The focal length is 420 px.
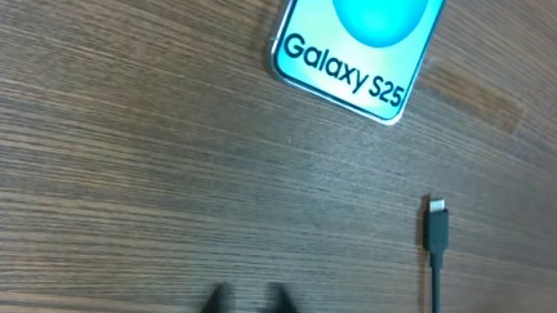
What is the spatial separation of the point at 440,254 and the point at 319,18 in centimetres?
15.0

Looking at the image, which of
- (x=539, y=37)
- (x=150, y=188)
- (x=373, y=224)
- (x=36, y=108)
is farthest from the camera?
(x=539, y=37)

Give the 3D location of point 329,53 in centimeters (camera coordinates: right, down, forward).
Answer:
(1.9, -3.9, 16.1)

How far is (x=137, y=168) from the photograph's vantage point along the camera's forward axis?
14.3cm

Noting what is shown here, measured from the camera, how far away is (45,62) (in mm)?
121

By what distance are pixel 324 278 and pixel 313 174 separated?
0.055m

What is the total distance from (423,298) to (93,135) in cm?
20.4

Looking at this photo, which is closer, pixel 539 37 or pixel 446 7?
pixel 446 7

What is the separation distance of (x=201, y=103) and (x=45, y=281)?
81 millimetres

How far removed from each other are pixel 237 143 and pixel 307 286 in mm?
81

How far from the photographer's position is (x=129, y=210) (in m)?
0.145

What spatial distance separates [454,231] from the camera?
9.61 inches

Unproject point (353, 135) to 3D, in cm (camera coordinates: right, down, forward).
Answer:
(3.3, -0.9, 18.8)

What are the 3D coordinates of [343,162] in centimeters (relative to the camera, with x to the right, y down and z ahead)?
(2.9, 0.3, 18.9)

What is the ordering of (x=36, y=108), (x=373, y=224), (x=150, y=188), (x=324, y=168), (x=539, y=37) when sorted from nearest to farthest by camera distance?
(x=36, y=108) < (x=150, y=188) < (x=324, y=168) < (x=373, y=224) < (x=539, y=37)

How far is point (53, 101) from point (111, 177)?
3.1cm

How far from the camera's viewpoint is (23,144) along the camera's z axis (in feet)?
0.405

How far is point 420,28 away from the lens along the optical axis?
0.590ft

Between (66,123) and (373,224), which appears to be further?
(373,224)

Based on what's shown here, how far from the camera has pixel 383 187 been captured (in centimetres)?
20.6

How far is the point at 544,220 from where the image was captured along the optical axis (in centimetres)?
29.3

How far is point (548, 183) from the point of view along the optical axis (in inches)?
11.10

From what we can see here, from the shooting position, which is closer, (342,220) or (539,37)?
(342,220)
